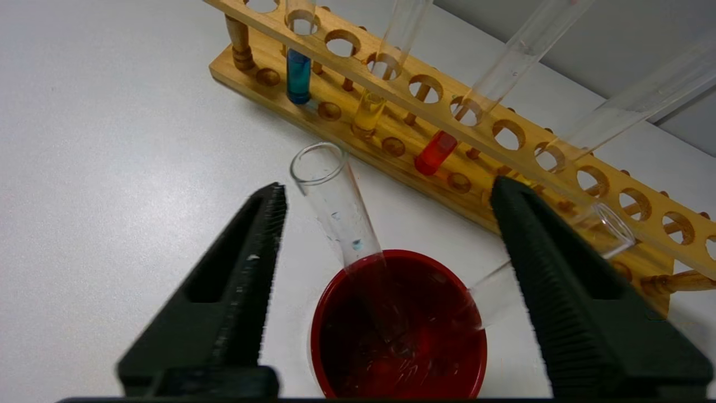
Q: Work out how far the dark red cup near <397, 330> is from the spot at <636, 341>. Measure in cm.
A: 13.3 cm
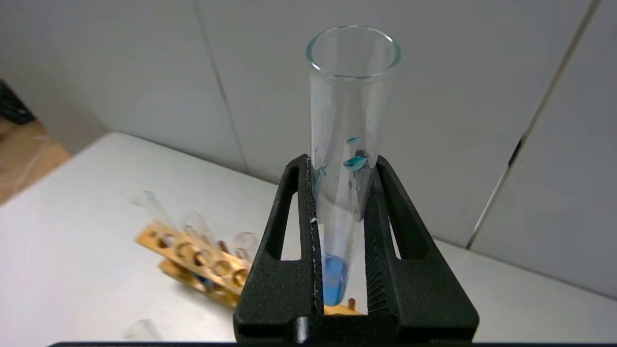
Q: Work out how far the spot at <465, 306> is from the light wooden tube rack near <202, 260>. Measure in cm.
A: 35.3 cm
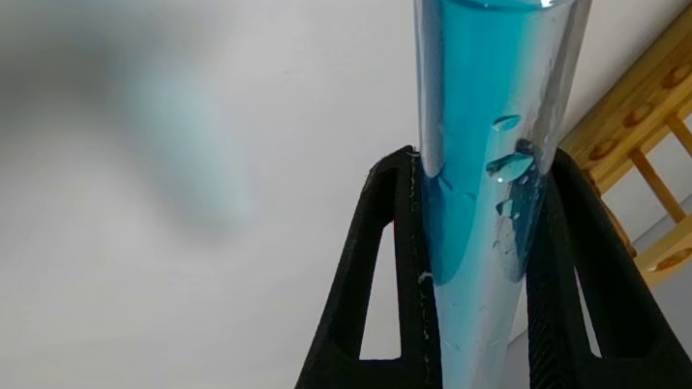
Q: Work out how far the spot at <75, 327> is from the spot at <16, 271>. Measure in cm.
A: 6.6 cm
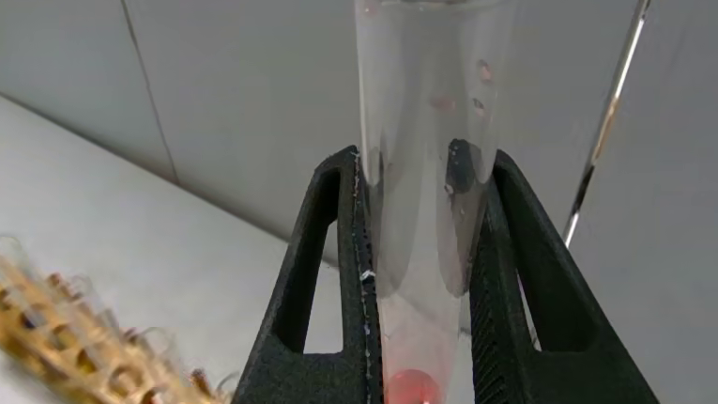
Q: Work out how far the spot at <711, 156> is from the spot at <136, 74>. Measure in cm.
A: 47.2 cm
